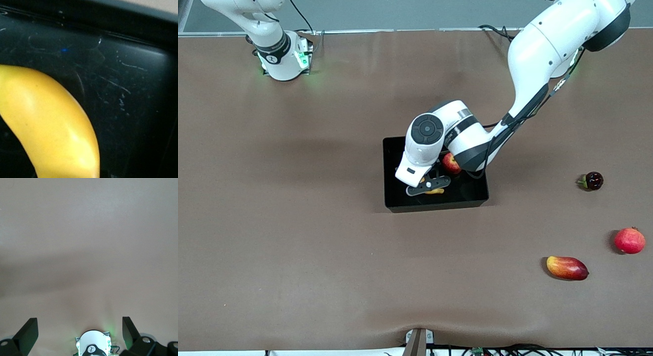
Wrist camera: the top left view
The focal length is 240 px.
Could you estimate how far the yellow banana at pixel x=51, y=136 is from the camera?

5.0 in from the camera.

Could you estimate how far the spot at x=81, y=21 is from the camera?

7.5 in from the camera.

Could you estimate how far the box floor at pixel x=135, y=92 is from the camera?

8.5 in from the camera.

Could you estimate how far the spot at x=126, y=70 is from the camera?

8.4 in from the camera.

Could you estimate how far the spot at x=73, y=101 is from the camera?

5.4 in from the camera.

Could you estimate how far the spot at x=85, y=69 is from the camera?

8.3 in from the camera.

